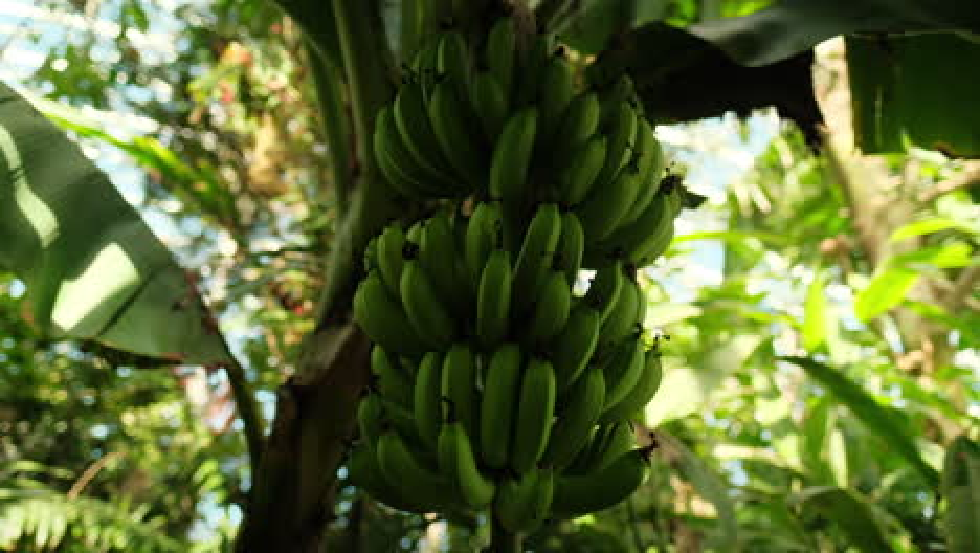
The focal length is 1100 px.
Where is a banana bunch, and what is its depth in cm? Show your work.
Pixel: (511, 288)
Edges: (499, 518), (511, 24)
Size in pixels = sqrt((511 - 499)^2 + (518 - 24)^2) = 494 px
True size: about 64.3 cm
Depth = focal length * true size / size in pixels = 1100 * 64.3 / 494 = 143.2 cm
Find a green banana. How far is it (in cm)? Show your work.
Pixel: (499, 405)
Edges: (491, 466), (507, 344)
Size in pixels = sqrt((507 - 491)^2 + (466 - 344)^2) = 123 px
True size: about 14.7 cm
Depth = focal length * true size / size in pixels = 1100 * 14.7 / 123 = 131.5 cm
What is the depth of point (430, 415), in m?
1.359
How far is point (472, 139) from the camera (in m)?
1.514
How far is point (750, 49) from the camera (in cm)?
160.1
